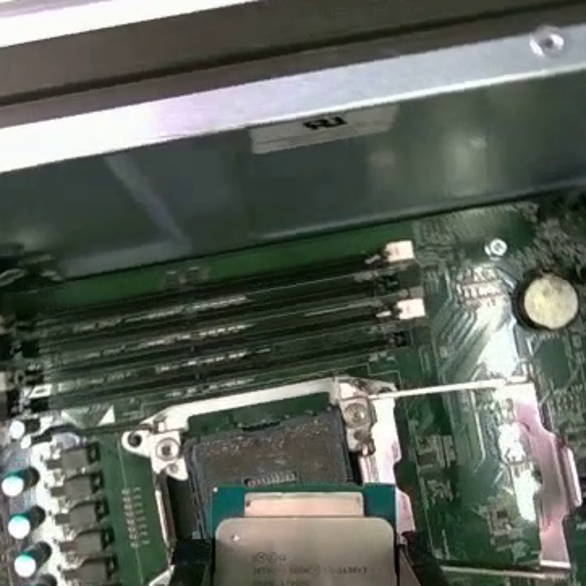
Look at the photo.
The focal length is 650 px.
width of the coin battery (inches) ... 1
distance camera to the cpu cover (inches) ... 9
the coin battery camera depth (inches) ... 9
